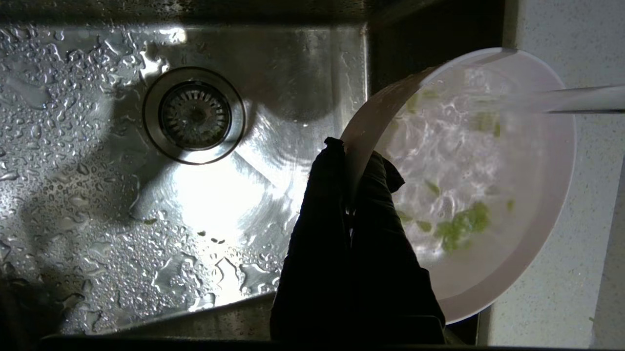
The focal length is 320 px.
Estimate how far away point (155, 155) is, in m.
0.379
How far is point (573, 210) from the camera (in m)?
0.340
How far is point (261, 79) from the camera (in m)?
0.400
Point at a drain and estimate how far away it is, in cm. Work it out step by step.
Pixel: (194, 115)
Opposite edges: (143, 118), (244, 112)
Size in pixels = sqrt((244 - 143)^2 + (118 - 112)^2) = 101 px
Real size: about 11.6 cm
Distance from the camera = focal length * real size / size in pixels = 320 * 11.6 / 101 = 36.8 cm
